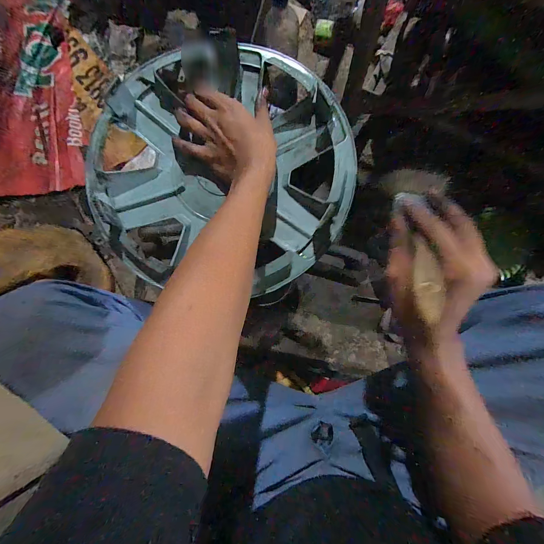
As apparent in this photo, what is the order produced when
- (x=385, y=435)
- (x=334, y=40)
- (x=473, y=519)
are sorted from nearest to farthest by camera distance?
(x=473, y=519)
(x=385, y=435)
(x=334, y=40)

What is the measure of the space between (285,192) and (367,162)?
1.985 ft

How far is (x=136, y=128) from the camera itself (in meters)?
0.37

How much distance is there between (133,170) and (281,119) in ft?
0.72

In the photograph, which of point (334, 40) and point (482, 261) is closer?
point (482, 261)

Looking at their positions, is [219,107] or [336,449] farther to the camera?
[336,449]

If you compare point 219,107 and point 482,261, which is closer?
point 482,261

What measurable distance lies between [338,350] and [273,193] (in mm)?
534

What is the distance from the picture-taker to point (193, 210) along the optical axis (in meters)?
0.37

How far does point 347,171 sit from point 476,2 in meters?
0.54

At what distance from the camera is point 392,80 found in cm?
71.7

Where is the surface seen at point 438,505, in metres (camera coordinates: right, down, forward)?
(0.180, 0.252, 0.287)

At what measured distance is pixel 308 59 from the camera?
0.89 meters

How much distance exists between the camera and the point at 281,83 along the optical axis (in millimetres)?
371

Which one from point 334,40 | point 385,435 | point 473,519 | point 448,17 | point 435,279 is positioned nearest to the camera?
point 435,279

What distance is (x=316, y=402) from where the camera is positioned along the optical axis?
15.80 inches

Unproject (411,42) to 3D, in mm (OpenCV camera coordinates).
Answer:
(343, -563, 650)

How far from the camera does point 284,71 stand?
362 millimetres

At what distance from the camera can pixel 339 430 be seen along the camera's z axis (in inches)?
14.76

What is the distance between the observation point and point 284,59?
362mm

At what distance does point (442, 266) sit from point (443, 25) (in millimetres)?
687

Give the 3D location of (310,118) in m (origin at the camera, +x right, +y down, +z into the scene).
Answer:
(0.054, -0.217, 0.375)

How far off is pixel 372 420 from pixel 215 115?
1.507 ft
